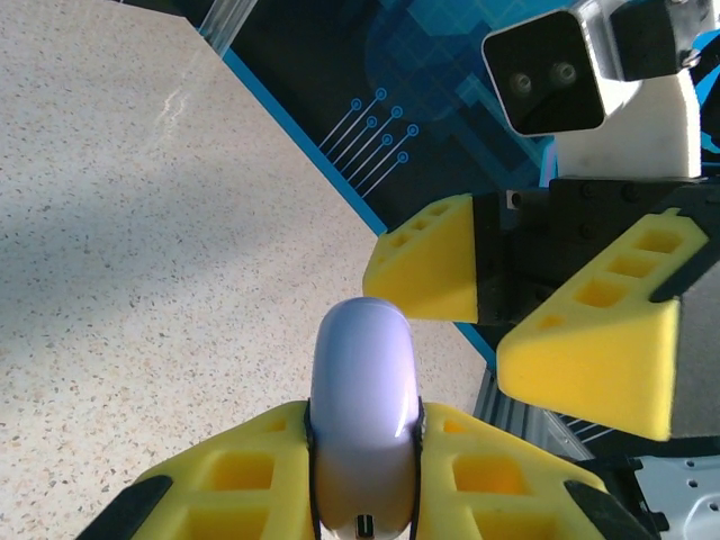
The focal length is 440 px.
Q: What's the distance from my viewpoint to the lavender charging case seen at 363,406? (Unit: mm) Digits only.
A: 72
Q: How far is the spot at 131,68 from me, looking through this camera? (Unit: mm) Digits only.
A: 499
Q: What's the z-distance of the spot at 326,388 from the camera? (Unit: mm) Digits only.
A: 75
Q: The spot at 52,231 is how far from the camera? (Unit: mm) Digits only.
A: 318
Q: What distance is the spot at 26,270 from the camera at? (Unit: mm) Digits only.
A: 290
